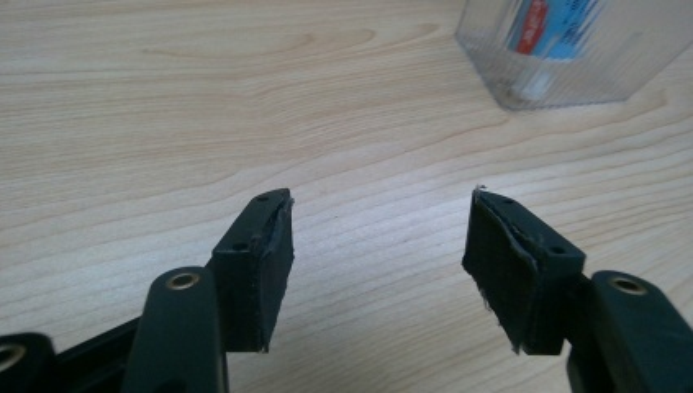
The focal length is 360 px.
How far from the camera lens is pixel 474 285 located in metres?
0.151

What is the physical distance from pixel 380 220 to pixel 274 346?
6.9 cm

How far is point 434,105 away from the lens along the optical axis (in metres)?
0.207

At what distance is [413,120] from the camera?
19.8 centimetres

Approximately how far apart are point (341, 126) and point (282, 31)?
86 mm

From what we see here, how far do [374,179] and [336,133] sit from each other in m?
0.033

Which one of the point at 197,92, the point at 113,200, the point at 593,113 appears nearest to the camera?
the point at 113,200

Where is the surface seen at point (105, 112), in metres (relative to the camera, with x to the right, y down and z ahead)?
(-0.118, -0.041, 0.172)

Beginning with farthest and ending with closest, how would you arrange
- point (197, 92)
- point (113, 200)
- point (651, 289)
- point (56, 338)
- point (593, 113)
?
point (593, 113)
point (197, 92)
point (113, 200)
point (56, 338)
point (651, 289)

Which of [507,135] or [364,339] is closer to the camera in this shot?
[364,339]

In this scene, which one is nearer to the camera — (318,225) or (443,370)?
(443,370)

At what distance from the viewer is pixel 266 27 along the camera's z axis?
0.226 metres

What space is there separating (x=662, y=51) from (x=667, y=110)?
2.32 inches

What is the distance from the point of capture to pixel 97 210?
0.479 ft

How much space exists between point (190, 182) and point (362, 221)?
0.079 metres

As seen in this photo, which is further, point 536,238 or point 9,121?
point 9,121

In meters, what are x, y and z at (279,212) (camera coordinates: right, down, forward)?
(-0.017, 0.004, 0.089)

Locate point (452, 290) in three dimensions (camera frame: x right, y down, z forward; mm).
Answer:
(45, 39, 149)

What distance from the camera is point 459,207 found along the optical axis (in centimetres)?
17.1

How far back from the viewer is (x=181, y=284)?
0.220 feet

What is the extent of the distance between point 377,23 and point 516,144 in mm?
125

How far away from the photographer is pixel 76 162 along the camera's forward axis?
0.511 ft

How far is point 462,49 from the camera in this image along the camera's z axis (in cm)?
24.0
